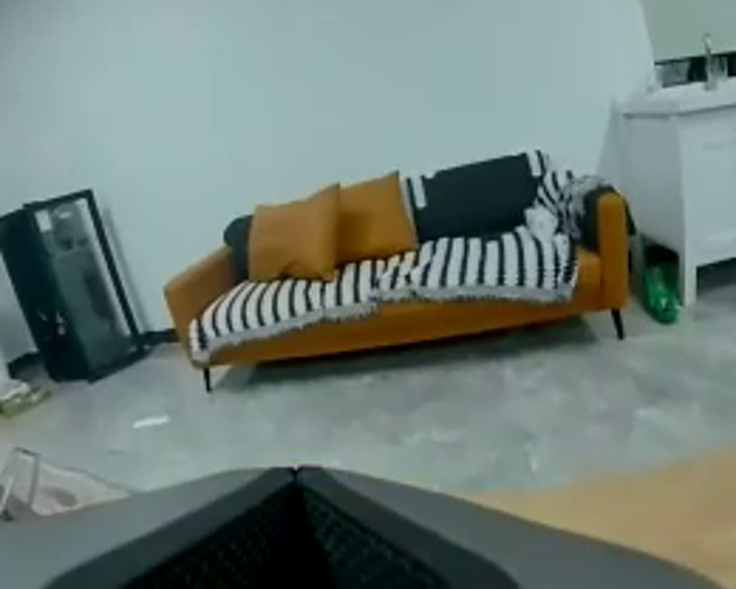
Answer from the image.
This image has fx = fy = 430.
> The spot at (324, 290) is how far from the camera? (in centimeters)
150.2 cm
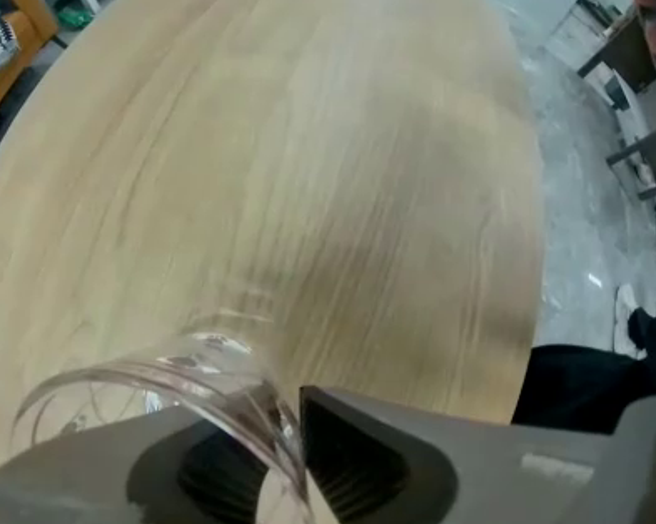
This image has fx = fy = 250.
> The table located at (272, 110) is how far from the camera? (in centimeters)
14.3 cm
